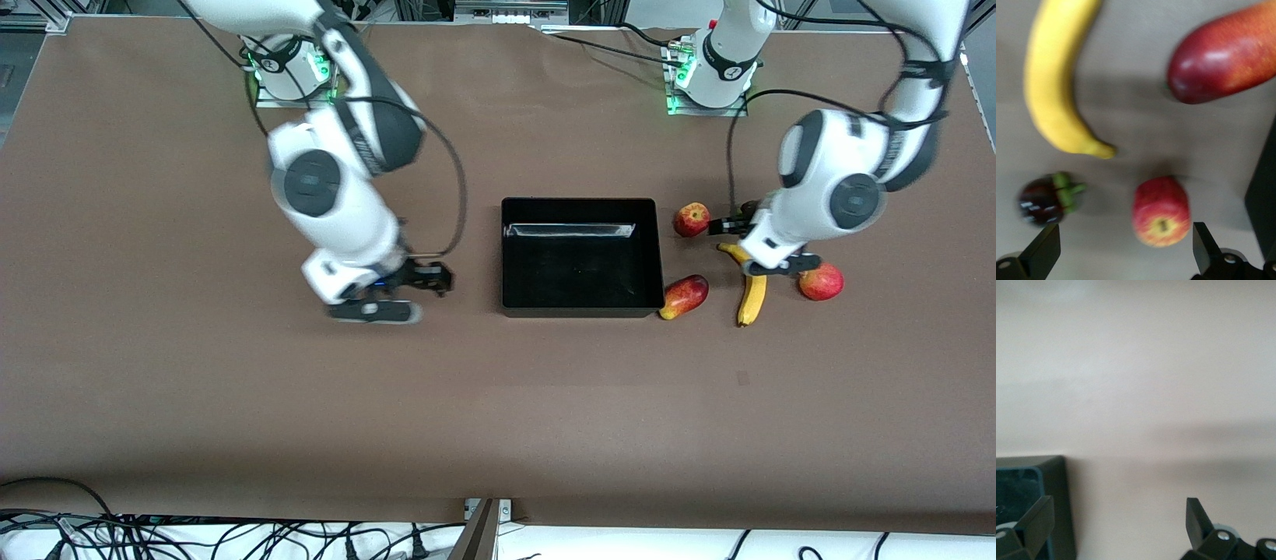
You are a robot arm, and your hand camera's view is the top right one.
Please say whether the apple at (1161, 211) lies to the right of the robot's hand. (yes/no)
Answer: Yes.
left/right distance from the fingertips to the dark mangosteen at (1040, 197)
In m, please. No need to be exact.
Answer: Left: 0.10 m.
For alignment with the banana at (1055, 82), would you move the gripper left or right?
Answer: Left.
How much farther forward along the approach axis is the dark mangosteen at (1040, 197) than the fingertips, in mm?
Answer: 92 mm.
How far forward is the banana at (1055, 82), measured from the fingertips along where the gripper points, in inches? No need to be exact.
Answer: 2 in.
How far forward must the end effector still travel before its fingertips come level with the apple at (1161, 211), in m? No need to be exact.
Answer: 0.07 m.
